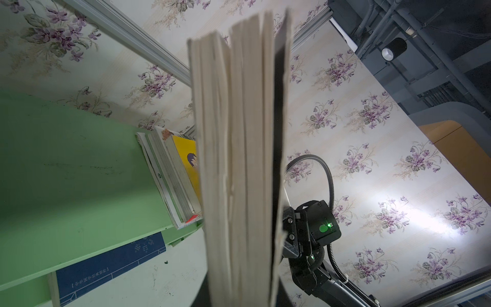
How distant is the cartoon man at (191, 157) from the gripper fingertips?
Answer: 268 mm
How distant is the navy book at (80, 277) from the gripper fingertips?
Answer: 311 mm
